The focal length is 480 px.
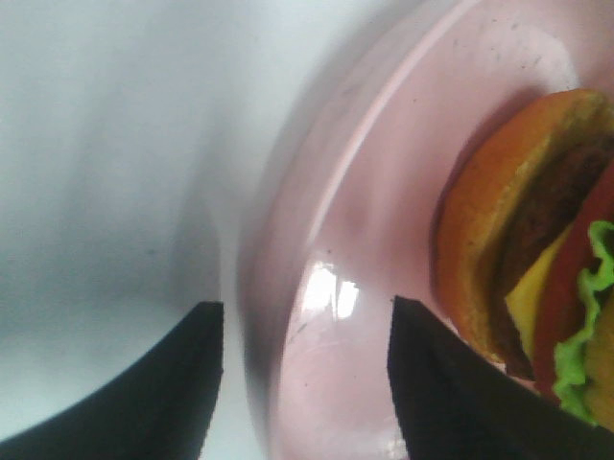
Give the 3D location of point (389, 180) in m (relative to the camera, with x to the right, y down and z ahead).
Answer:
(0.027, -0.010, 0.159)

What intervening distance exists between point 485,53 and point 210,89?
0.097 metres

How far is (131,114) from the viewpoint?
0.365 feet

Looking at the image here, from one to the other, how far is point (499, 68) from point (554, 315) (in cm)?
8.6

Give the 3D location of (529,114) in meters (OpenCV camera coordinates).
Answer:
(0.074, -0.032, 0.161)

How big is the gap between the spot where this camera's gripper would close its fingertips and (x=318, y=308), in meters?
0.037

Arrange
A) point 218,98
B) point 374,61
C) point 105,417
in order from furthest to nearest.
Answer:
point 374,61 → point 218,98 → point 105,417

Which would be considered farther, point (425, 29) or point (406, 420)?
point (425, 29)

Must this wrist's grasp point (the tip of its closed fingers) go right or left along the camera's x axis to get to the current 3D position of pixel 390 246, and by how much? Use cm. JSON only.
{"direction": "right", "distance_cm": 3.0}

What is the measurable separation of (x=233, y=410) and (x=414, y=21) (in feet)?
0.447

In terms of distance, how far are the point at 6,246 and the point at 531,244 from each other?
0.458 feet

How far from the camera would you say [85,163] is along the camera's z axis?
10.8 cm

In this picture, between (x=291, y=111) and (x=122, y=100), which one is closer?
(x=122, y=100)

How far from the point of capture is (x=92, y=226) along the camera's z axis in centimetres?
11.3

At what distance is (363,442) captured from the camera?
19.2 cm

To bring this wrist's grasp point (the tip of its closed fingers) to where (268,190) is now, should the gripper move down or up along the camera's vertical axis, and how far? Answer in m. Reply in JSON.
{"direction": "up", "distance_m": 0.038}

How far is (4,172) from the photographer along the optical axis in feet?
0.327

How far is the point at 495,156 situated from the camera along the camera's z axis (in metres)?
0.159

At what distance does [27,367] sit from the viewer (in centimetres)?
11.4

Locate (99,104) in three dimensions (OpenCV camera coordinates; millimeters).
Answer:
(-46, -24, 107)

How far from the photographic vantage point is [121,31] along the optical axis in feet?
0.345

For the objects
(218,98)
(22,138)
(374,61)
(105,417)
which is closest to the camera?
(105,417)

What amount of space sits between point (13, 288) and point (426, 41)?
12.9 centimetres

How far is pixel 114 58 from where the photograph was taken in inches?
4.16

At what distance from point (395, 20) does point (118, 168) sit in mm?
95

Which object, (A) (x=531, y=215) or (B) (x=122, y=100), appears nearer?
(B) (x=122, y=100)

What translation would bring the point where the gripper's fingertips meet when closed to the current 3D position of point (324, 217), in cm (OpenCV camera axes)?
(0.5, -3.0, 2.4)
